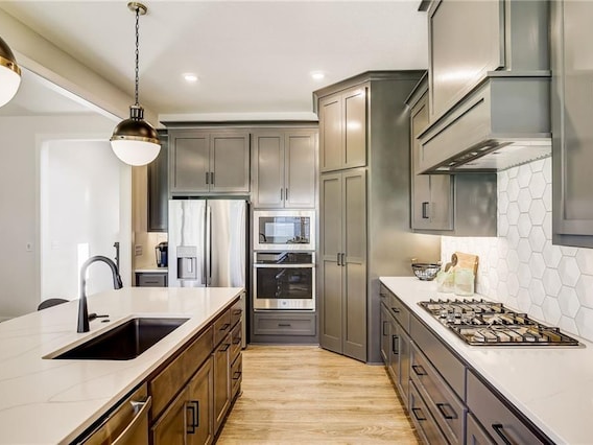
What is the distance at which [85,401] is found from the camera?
3.37ft

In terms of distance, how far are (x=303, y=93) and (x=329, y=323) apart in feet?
8.47

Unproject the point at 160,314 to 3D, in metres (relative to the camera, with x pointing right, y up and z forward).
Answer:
(-0.80, -0.54, 2.05)

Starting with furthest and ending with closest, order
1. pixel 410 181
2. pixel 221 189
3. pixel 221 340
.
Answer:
pixel 221 189 → pixel 410 181 → pixel 221 340

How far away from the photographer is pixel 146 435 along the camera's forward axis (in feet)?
4.17

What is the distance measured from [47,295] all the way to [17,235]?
917mm

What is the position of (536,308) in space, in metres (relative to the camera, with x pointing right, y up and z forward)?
(1.32, -0.47, 1.84)

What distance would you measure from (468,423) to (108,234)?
5711mm

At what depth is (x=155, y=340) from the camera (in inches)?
80.7

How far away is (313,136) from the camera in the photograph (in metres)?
4.15

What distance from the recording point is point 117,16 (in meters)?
2.49

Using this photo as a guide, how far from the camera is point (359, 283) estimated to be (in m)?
3.45

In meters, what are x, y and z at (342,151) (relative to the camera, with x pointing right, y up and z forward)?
(0.50, 0.75, 3.62)

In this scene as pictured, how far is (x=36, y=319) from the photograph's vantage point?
191 cm

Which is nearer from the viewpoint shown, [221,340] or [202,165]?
[221,340]

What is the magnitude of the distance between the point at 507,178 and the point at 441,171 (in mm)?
426

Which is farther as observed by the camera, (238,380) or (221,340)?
(238,380)

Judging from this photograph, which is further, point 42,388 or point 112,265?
point 112,265

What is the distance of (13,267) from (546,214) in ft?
19.1

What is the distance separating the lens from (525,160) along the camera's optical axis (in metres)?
1.82

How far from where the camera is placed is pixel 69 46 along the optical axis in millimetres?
2931

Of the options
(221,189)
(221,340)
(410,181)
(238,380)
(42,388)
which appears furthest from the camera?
(221,189)

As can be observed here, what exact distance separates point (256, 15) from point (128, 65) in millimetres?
1501
